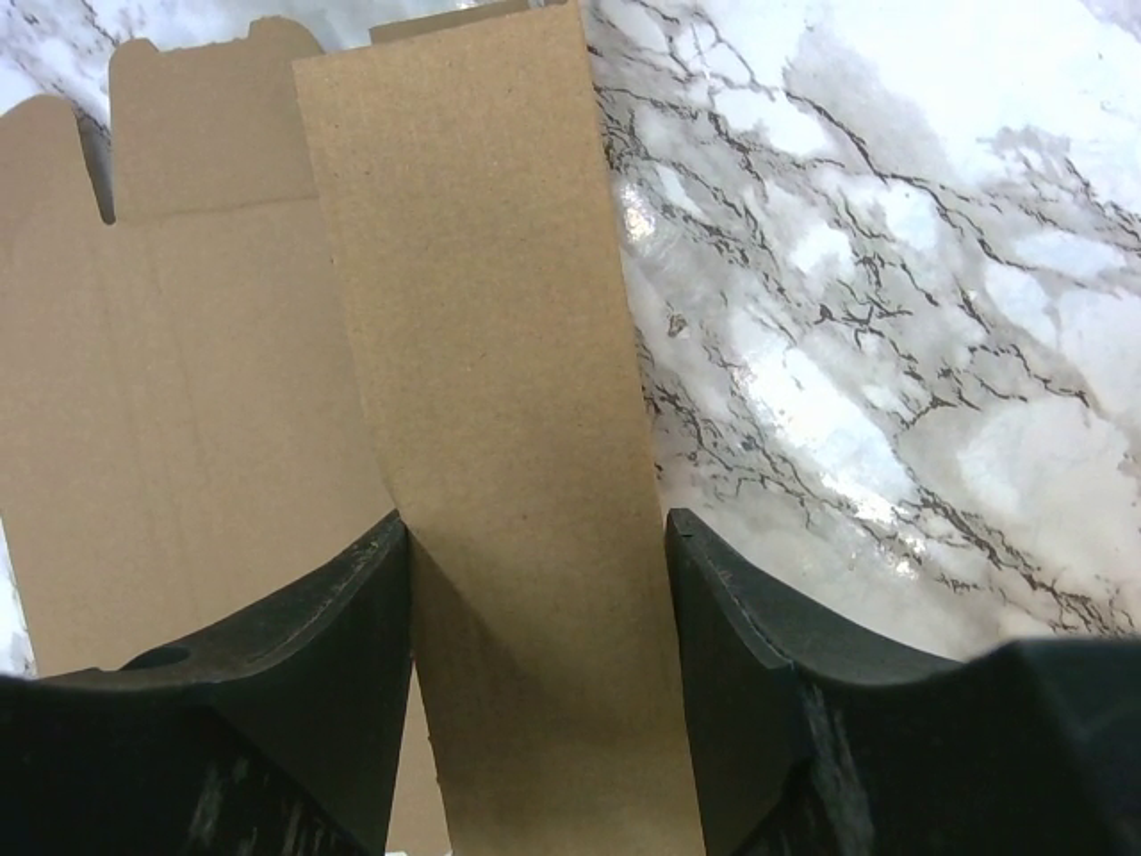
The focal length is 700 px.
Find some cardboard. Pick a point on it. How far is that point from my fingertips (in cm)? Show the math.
Where the fingertips would meet: pixel (546, 524), depth ≈ 14.9 cm
Cardboard: pixel (466, 191), depth ≈ 12.0 cm
Forward = object depth - fingertip depth = 12.0 - 14.9 = -2.9 cm
Right of the fingertips ≈ -1.3 cm
Down from the fingertips ≈ -6.1 cm
Total distance = √(forward² + right² + down²) = √((-2.9)² + (-1.3)² + (-6.1)²) = 6.9 cm
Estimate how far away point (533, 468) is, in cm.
12.6
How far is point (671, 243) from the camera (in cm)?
20.5
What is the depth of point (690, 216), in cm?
20.4
